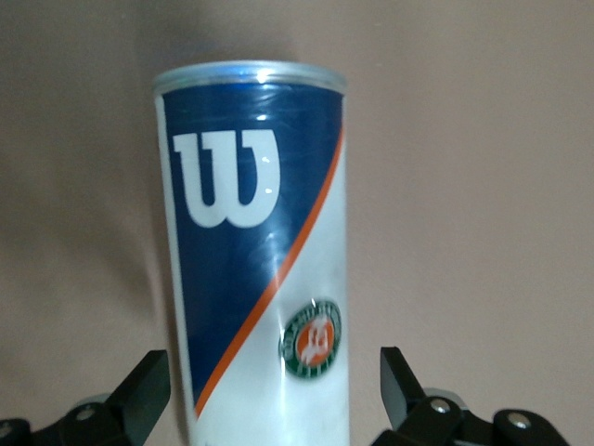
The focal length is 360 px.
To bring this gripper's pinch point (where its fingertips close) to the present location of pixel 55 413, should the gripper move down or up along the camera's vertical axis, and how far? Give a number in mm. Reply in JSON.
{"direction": "down", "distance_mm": 36}

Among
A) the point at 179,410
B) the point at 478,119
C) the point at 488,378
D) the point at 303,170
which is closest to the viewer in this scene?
the point at 303,170

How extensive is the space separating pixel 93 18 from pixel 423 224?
20.0 cm

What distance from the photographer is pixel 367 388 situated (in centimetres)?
22.3

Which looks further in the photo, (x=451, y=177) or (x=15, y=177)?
(x=451, y=177)

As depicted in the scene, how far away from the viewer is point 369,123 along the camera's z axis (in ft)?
0.654

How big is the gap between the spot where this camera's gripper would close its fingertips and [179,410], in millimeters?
75

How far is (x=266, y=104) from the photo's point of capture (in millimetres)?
114

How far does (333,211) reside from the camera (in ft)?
0.439

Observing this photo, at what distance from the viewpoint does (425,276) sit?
0.729ft

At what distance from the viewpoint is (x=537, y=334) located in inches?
9.94

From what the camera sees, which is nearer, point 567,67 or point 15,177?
point 15,177

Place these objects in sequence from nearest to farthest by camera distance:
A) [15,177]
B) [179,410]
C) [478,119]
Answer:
[15,177], [179,410], [478,119]

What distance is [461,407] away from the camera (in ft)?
0.347

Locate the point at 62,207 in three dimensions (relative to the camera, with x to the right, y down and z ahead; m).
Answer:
(-0.112, -0.008, 0.168)

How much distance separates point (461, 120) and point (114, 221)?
0.656 ft

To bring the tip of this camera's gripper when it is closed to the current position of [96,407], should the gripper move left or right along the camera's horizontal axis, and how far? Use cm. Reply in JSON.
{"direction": "left", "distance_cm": 5.0}

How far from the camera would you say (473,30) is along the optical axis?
20.6 cm

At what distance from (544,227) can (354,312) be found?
0.145m

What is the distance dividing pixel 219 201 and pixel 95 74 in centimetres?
10.2

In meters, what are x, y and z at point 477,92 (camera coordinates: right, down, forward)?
(0.106, -0.079, 0.213)

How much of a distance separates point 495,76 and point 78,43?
0.735 ft

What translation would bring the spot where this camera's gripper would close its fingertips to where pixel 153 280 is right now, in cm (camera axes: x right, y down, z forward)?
(-6.4, -3.1, 1.9)

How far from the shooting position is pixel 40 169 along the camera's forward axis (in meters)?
0.164

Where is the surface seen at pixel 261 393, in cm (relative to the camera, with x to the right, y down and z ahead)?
(-1.3, 6.0, 12.6)

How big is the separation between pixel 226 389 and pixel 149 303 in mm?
78

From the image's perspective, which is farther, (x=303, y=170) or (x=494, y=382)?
(x=494, y=382)
